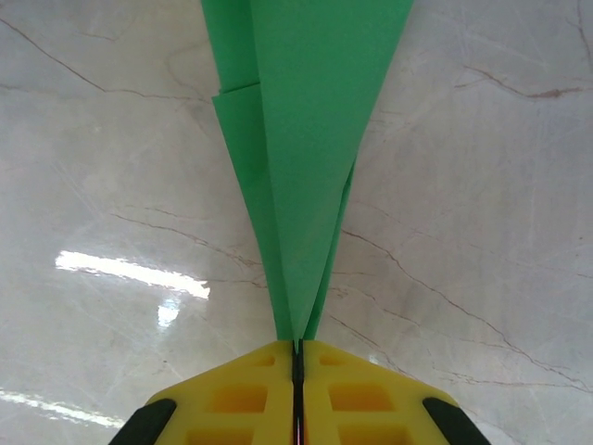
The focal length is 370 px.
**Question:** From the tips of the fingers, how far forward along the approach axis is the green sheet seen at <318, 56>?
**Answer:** Around 2.2cm forward.

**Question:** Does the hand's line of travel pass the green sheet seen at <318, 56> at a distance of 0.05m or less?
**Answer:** No

